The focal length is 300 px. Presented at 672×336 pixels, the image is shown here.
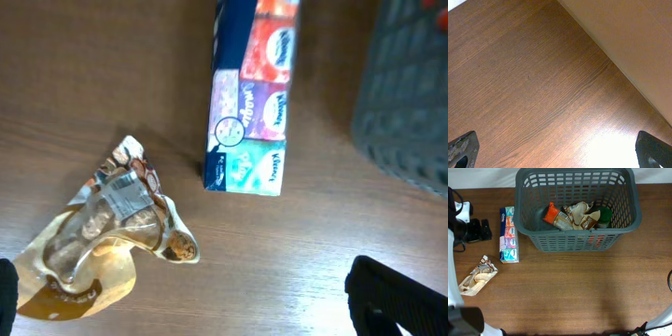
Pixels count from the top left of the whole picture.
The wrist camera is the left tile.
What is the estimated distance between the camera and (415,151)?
23.7 centimetres

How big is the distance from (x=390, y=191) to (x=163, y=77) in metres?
0.295

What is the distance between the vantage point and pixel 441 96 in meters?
0.216

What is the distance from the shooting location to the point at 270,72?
27.6 centimetres

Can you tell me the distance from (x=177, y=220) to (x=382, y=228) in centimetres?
25.5

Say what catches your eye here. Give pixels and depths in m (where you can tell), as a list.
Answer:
- clear snack bag (107, 233)
- tissue multipack (252, 102): 0.278 m

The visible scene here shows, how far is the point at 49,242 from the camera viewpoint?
0.304 meters

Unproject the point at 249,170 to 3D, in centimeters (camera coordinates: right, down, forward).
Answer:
(2.3, 0.2, 28.8)

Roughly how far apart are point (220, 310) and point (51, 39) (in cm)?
35.8

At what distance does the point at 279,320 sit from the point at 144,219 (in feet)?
0.730

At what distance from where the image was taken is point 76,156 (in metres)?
0.314

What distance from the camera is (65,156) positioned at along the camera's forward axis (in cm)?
31.2

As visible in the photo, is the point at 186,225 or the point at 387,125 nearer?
the point at 387,125

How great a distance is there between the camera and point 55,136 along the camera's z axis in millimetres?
307

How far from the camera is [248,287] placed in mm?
369

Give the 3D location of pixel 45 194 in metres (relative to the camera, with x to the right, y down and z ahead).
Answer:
(-0.196, 0.029, 0.315)

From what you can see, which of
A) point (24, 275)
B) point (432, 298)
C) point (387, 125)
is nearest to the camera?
point (432, 298)

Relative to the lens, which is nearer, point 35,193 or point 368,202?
point 35,193
